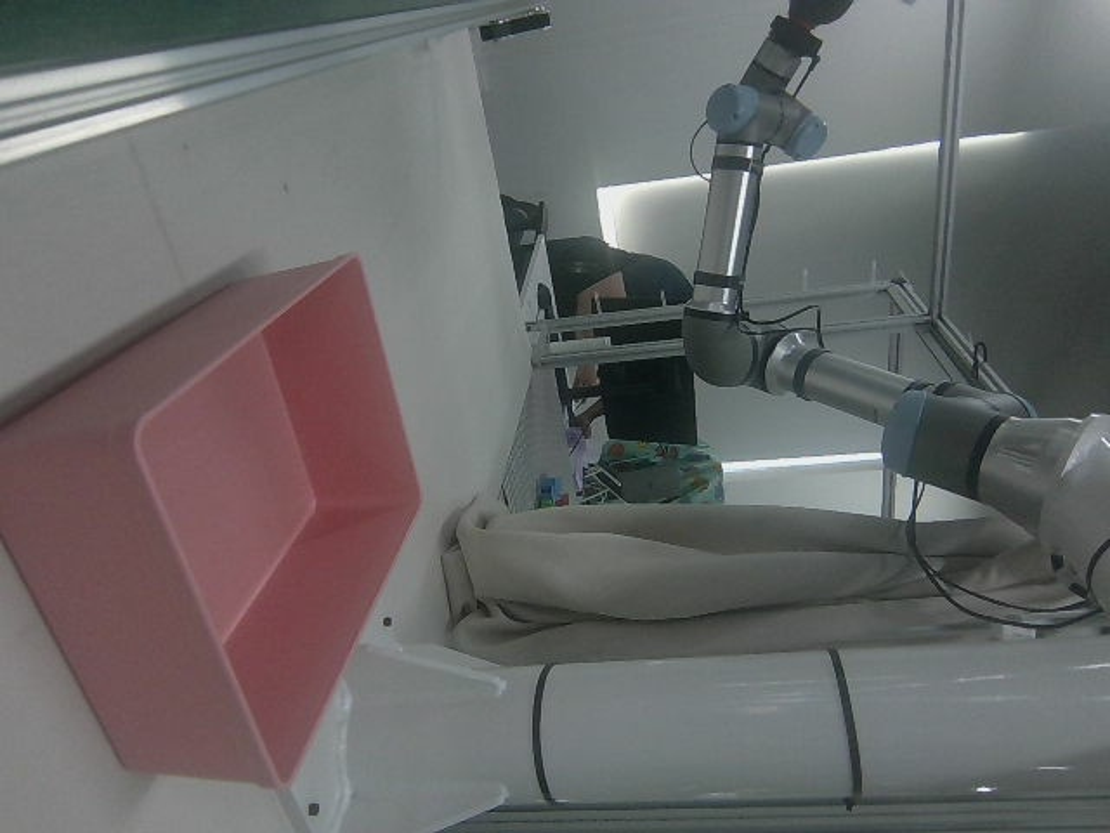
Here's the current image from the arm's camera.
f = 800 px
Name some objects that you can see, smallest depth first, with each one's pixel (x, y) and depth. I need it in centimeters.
- pink plastic bin: [207, 523], 57.8 cm
- beige cloth: [607, 582], 106.1 cm

